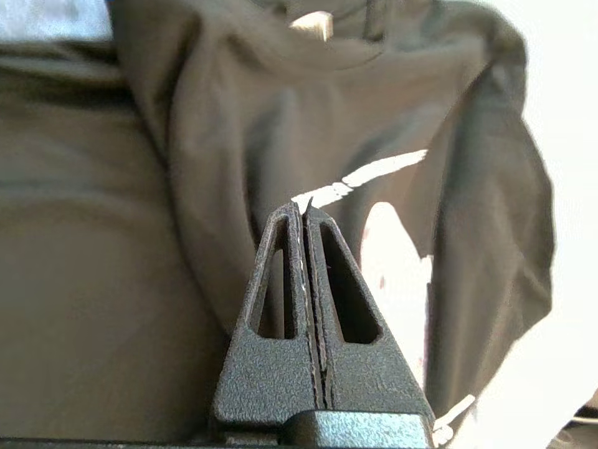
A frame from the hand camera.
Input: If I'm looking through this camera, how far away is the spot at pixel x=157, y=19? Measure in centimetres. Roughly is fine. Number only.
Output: 15
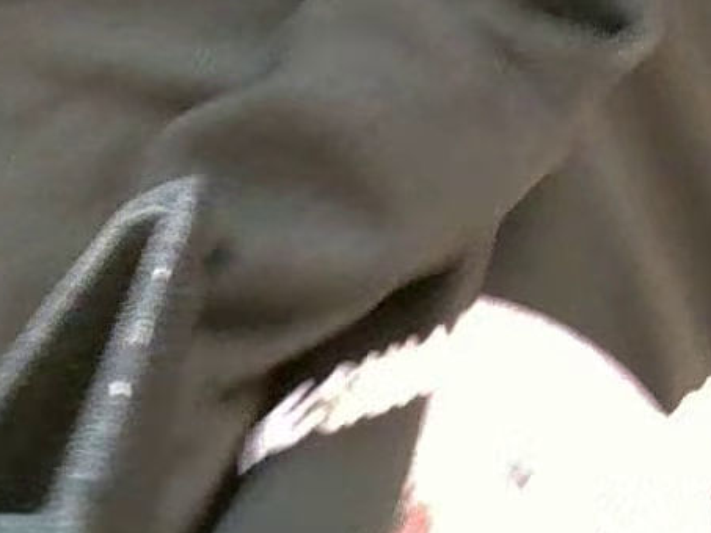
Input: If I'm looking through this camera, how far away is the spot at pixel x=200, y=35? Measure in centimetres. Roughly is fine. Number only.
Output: 22
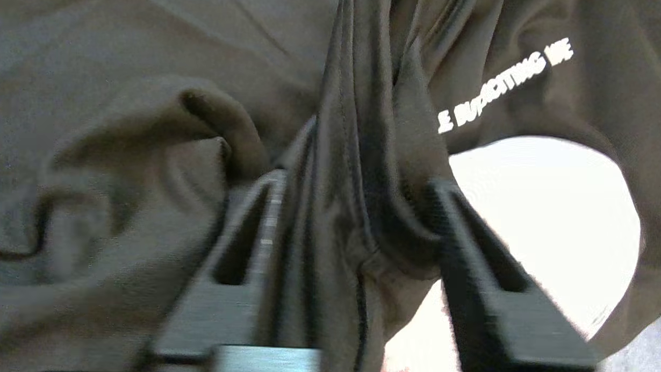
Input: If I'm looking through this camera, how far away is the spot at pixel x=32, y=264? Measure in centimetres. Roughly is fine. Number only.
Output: 11
